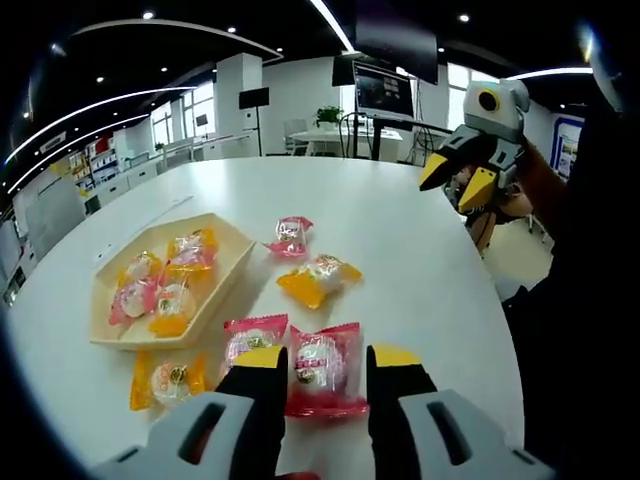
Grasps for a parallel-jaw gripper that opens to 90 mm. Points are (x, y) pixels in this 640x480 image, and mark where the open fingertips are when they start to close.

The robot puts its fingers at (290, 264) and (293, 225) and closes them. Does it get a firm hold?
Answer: Yes

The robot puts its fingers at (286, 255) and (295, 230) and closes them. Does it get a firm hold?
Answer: No

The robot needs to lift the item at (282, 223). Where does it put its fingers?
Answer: [[267, 241], [315, 243]]

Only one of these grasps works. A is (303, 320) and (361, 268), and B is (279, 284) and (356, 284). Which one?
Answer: A

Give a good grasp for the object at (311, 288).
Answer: [[295, 266], [345, 307]]

